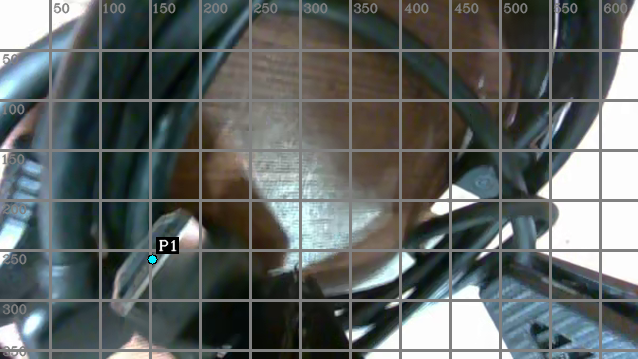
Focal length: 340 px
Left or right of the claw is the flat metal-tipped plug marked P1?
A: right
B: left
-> B
